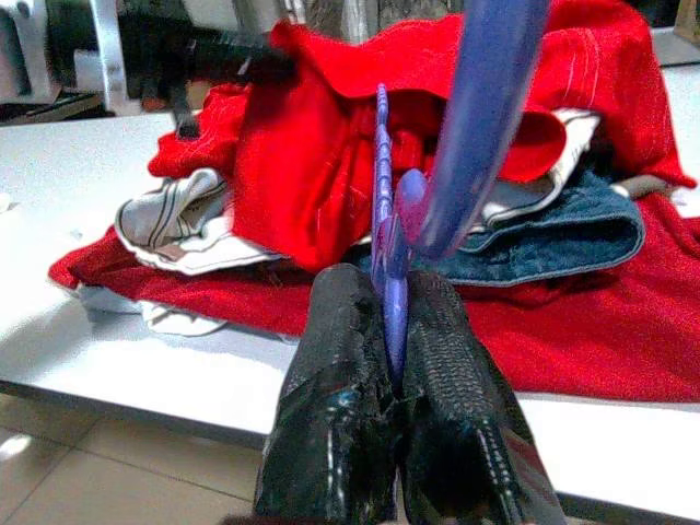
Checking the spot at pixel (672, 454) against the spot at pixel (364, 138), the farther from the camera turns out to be the spot at pixel (364, 138).
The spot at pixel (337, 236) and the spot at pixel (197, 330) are 12 cm apart.
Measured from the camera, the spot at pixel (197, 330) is 29 cm away.
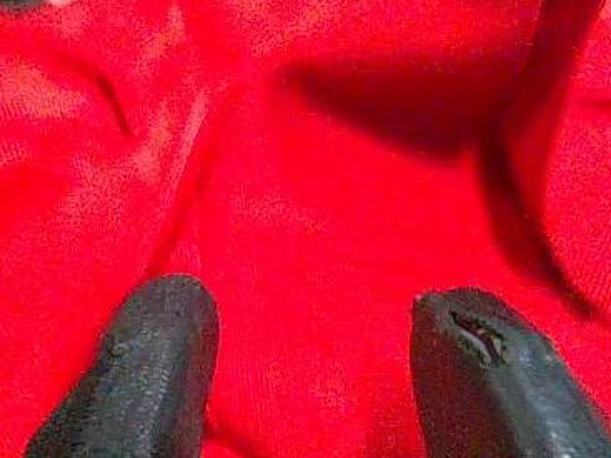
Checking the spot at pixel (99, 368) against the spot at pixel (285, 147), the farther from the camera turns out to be the spot at pixel (285, 147).
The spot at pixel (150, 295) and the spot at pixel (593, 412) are 5 cm apart.
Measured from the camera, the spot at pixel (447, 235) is 15 cm away.
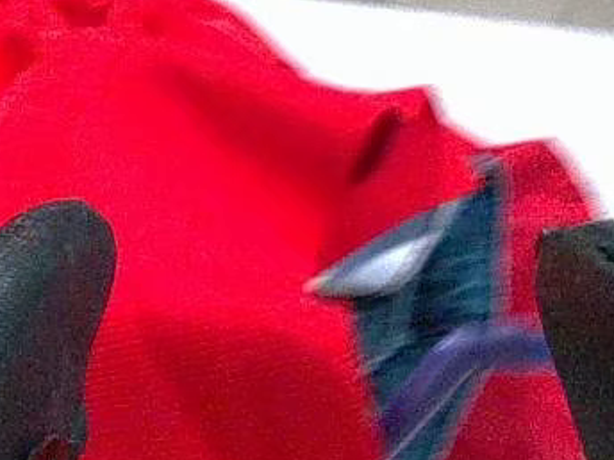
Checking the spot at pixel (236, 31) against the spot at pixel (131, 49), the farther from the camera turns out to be the spot at pixel (236, 31).
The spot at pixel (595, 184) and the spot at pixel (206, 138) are 23 cm apart.
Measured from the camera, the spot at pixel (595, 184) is 36 cm away.
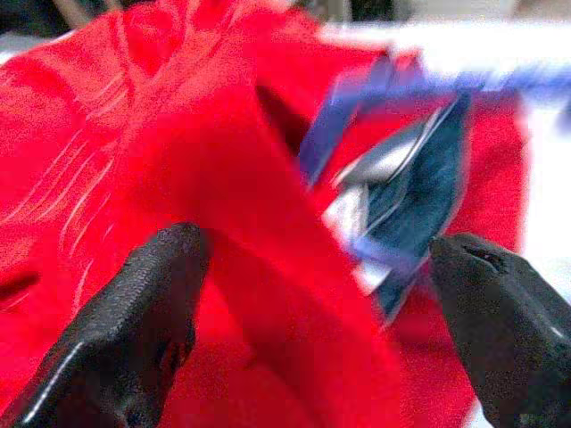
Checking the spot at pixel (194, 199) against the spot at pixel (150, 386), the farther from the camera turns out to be the spot at pixel (194, 199).
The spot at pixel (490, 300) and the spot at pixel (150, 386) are 7 cm apart.
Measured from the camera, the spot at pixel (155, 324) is 7 cm away.
